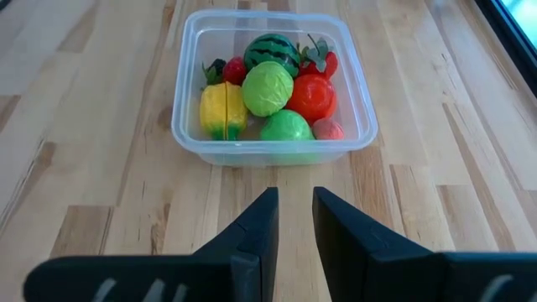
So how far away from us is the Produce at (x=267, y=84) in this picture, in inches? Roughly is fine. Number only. 10
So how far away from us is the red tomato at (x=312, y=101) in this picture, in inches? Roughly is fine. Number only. 11
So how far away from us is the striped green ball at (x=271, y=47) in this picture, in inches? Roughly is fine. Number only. 11
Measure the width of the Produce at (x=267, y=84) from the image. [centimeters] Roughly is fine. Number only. 5
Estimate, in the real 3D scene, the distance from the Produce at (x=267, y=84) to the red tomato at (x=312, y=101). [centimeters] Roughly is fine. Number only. 5
